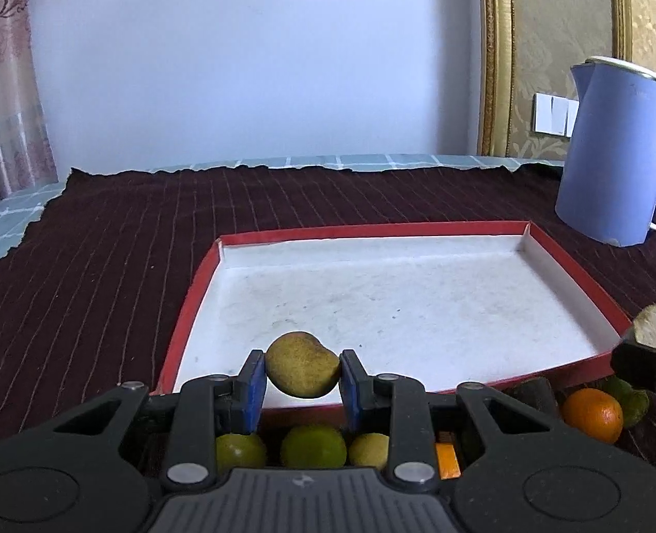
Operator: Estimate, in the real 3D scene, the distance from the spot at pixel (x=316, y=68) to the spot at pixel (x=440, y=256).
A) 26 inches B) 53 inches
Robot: A)
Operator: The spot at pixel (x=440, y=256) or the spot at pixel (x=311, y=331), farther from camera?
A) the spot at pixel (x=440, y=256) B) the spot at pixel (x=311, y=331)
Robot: A)
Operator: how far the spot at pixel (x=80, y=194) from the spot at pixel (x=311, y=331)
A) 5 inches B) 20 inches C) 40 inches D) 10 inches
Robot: B)
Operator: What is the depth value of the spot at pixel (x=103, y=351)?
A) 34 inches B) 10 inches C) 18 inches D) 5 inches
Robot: B)
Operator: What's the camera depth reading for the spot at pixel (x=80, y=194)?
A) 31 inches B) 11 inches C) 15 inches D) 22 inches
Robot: D)
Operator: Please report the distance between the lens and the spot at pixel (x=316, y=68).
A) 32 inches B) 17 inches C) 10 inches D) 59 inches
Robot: A)
